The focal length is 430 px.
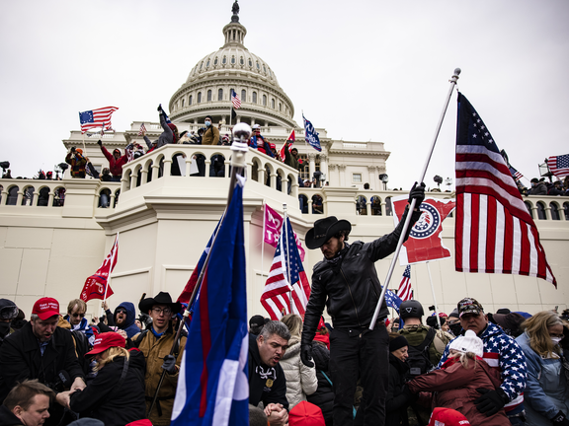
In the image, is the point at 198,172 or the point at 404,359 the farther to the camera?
the point at 198,172

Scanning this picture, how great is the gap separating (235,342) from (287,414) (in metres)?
1.57

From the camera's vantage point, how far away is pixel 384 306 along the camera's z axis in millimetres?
3935

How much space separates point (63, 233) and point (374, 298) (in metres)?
11.3

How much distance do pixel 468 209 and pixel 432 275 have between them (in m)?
9.33

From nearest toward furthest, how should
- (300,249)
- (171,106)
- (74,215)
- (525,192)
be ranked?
(300,249), (74,215), (525,192), (171,106)

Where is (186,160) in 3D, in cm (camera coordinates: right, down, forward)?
(-255, -137, 1109)

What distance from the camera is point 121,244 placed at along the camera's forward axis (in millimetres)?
11202

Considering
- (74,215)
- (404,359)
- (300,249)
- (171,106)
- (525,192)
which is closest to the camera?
(404,359)

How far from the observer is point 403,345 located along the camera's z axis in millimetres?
4176

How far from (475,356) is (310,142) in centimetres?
1395

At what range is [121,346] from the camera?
368 cm

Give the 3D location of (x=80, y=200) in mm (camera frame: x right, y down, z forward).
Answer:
(-6186, -376, 12828)

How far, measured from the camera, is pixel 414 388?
3.70 m

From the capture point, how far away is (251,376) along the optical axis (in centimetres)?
376

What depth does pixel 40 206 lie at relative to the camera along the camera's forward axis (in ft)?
41.8

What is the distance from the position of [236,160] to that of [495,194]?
10.5ft

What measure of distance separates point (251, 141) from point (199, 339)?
1050 cm

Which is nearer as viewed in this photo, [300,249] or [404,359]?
[404,359]

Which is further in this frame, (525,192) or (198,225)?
(525,192)

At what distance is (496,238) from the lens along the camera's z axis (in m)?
4.47

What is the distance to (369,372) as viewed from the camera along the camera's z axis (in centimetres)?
358

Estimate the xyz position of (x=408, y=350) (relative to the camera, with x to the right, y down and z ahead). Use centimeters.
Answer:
(125, 139, 444)
